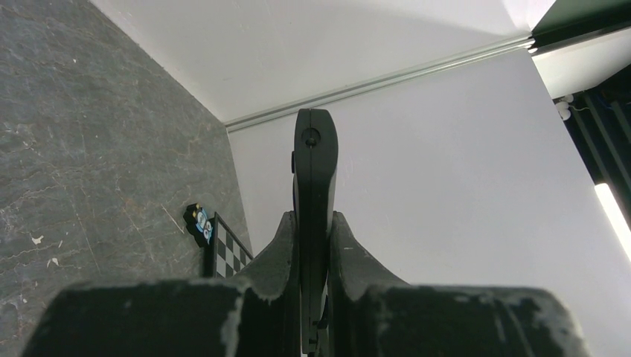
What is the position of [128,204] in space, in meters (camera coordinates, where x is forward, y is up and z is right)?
(0.417, -0.033, -0.251)

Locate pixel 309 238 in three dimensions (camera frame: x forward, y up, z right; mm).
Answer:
(108, -20, -4)

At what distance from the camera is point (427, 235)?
0.861 m

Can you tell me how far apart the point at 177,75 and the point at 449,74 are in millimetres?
750

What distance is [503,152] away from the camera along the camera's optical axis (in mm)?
890

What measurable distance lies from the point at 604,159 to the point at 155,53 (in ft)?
8.694

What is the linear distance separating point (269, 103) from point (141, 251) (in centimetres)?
60.7

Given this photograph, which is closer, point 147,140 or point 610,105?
point 147,140

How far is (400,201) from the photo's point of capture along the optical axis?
34.94 inches

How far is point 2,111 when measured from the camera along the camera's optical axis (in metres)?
0.286

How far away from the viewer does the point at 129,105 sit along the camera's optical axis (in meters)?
0.480

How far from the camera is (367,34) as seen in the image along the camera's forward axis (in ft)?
2.469

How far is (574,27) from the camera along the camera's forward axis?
1.186 meters

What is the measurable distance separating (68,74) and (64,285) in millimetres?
244

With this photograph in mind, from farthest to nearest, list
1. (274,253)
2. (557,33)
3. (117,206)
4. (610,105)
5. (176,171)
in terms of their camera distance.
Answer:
(610,105) > (557,33) > (176,171) > (117,206) > (274,253)

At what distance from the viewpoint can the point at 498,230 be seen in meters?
0.845

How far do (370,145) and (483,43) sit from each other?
44.1 centimetres

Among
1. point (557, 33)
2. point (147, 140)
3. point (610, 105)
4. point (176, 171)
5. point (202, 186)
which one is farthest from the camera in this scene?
point (610, 105)

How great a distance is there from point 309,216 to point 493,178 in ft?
2.979

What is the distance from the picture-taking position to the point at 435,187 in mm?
887

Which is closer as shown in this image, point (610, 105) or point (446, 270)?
point (446, 270)

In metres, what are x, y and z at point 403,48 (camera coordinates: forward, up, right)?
(0.849, 0.347, 0.220)

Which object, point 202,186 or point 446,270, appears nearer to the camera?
point 202,186
